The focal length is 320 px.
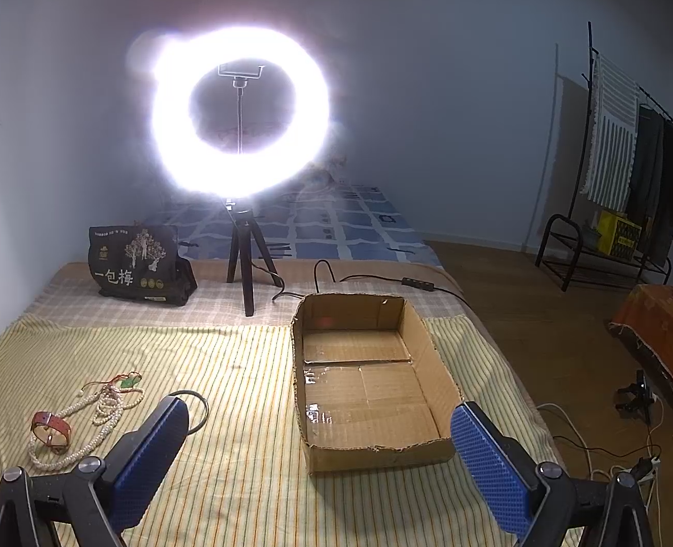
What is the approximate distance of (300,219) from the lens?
108.2cm

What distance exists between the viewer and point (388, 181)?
1805 millimetres

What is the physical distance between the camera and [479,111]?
1.606m

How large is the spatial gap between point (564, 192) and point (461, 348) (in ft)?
6.887

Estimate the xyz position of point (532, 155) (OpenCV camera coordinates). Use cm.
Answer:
(130.1, -81.4, 171.8)

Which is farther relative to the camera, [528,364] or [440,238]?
[440,238]

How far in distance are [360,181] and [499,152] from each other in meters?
0.925

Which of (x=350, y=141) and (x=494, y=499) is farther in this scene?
(x=350, y=141)

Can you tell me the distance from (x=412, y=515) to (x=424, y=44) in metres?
2.006

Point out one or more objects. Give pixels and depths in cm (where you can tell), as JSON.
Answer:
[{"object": "bangle", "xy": [196, 407]}, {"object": "clothes rack", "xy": [590, 111]}, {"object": "watch", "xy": [50, 429]}, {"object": "necklace", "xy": [101, 412]}, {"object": "empty cardboard box", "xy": [369, 386], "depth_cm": 39.6}]

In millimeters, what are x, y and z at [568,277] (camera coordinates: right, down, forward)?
(1353, -16, 1486)

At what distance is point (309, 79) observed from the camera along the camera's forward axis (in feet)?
1.377

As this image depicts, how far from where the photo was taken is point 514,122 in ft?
5.340

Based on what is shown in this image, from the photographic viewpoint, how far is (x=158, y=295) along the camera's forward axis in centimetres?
52.5

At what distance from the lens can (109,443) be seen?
263 mm

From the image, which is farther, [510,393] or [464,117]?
[464,117]

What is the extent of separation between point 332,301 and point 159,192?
1.105 meters

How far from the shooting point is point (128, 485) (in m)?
0.054
